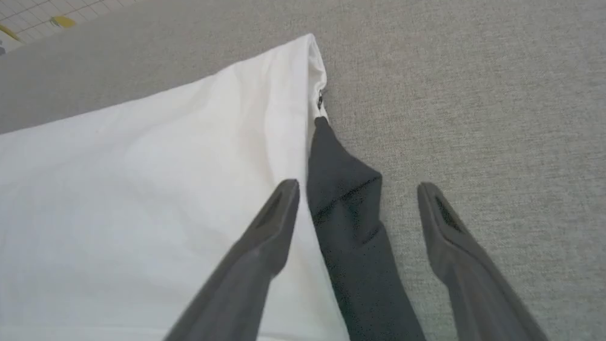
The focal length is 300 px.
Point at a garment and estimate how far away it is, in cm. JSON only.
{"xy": [355, 178], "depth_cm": 15.4}
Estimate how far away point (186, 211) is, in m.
0.169
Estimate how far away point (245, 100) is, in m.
0.185
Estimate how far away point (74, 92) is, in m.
0.258
